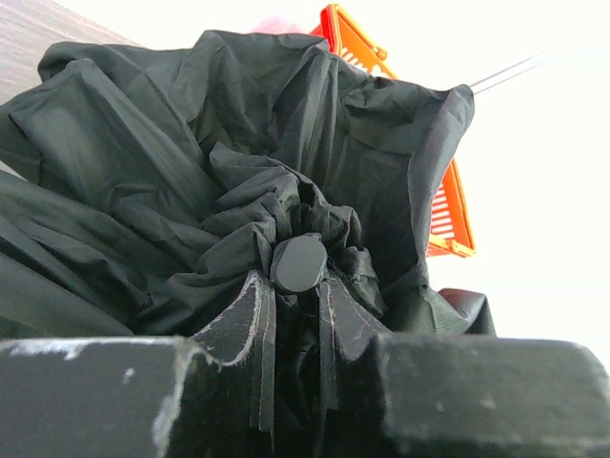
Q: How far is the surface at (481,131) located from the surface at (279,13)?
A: Best guess: 50.3 cm.
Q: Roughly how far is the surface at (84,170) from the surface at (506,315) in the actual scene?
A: It's about 78.5 cm.
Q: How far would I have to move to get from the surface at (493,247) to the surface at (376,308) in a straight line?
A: 73.5 cm or so.
